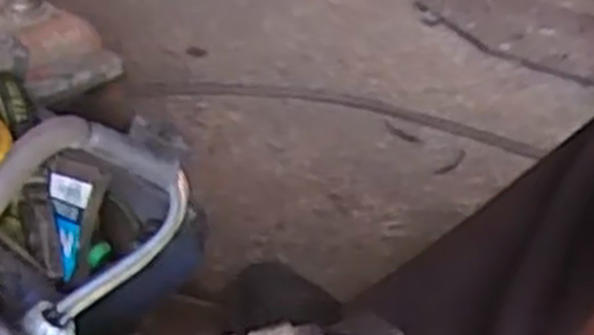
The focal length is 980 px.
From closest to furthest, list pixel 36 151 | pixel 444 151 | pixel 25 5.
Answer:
pixel 36 151 → pixel 25 5 → pixel 444 151

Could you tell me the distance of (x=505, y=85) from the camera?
1398mm

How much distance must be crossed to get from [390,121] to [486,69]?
0.204 m

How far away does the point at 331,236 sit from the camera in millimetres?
1124

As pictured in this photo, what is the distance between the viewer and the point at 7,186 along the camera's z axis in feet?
0.875

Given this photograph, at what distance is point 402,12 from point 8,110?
104.9cm

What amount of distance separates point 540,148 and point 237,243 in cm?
42.8

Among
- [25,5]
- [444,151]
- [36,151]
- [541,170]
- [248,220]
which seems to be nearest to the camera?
[36,151]

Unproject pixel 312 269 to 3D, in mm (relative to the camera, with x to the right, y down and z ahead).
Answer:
(16, 109, 1075)

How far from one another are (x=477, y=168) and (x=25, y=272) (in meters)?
0.793

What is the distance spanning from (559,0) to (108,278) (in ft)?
4.584

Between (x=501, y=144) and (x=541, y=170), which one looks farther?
(x=501, y=144)

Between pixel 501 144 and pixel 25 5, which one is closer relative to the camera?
pixel 25 5

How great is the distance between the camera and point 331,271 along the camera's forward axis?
3.513 feet

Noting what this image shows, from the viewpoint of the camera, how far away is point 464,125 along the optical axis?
1.293 metres

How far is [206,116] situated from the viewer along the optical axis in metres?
1.295

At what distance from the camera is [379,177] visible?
4.012ft

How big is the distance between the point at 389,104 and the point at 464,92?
0.352ft

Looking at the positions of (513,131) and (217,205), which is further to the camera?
(513,131)

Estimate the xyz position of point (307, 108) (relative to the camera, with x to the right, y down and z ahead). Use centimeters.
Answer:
(1.4, -7.9, 131.8)

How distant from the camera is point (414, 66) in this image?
1419 mm

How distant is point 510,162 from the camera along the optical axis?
122.8 centimetres

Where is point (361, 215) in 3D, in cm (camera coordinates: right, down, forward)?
(7.4, 5.5, 115.8)
